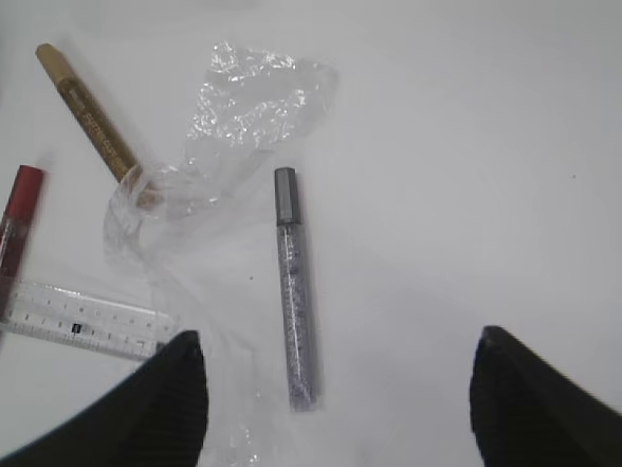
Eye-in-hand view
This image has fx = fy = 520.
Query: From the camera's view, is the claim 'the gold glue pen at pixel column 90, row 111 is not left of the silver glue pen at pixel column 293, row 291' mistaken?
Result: yes
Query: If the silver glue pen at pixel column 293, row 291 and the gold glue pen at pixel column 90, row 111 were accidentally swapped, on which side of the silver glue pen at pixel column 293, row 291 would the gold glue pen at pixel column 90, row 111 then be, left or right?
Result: right
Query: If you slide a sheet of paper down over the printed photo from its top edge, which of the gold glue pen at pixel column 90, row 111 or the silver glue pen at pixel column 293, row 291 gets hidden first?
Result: the gold glue pen
